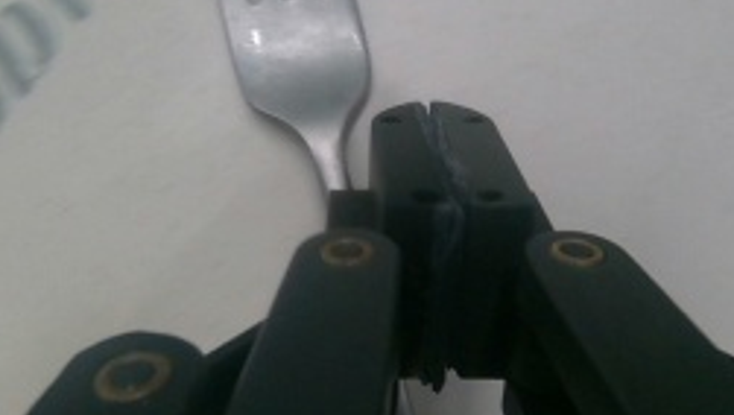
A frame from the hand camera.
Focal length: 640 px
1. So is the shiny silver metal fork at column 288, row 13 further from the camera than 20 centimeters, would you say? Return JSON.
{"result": false}
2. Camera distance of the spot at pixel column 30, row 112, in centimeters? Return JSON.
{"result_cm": 11.0}
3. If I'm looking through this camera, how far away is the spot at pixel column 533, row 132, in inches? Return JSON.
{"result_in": 4.6}
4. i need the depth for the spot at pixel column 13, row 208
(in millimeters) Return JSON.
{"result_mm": 107}
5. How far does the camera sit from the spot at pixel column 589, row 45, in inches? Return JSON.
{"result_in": 4.8}
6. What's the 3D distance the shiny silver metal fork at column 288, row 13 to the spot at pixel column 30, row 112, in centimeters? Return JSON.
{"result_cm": 4.8}
